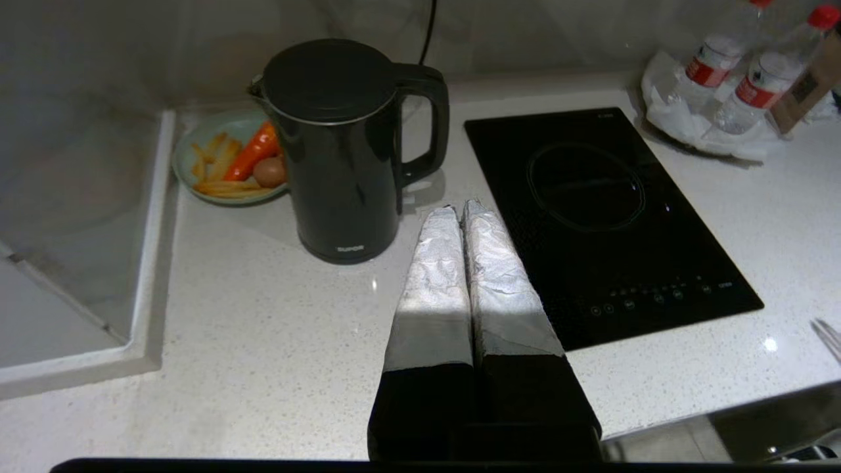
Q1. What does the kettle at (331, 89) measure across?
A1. The kettle at (331, 89): about 0.186 metres.

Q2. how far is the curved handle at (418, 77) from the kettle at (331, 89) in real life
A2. My estimate is 0.089 metres.

